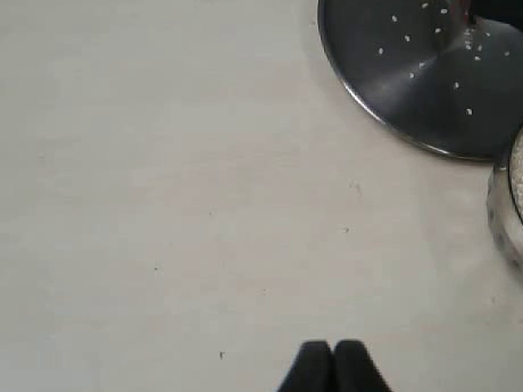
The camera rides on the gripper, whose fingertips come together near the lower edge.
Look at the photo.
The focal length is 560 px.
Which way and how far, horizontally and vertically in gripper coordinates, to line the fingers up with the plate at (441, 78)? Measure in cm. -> right 8.6 centimeters, up 3.3 centimeters
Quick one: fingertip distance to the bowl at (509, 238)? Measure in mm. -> 234 millimeters
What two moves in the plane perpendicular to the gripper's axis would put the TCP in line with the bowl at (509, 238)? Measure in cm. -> right 10.6 centimeters, down 4.4 centimeters
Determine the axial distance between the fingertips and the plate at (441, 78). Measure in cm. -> 33.9 centimeters
